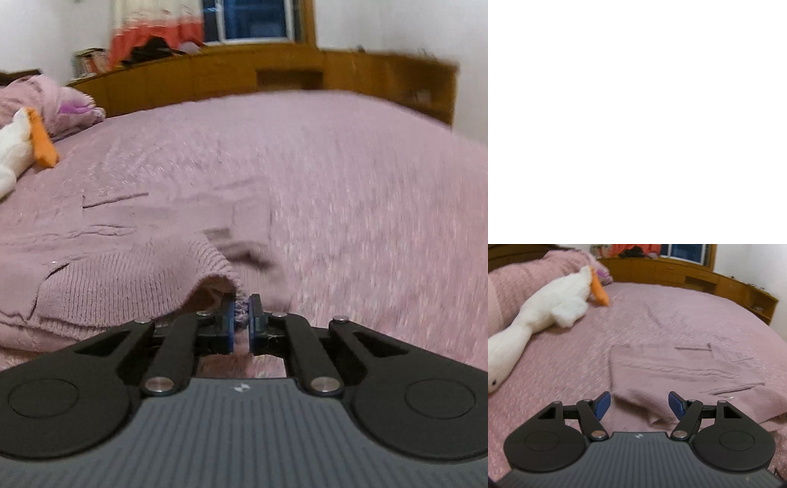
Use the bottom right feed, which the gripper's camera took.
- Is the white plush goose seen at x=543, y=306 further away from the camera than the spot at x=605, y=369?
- yep
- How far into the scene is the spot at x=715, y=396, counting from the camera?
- Depth: 25.7 cm.
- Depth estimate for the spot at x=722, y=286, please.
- About 186.4 cm.
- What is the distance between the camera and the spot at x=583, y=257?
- About 76.7 cm.
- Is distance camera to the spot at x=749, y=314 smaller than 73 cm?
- nope
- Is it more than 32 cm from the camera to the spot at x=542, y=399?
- nope
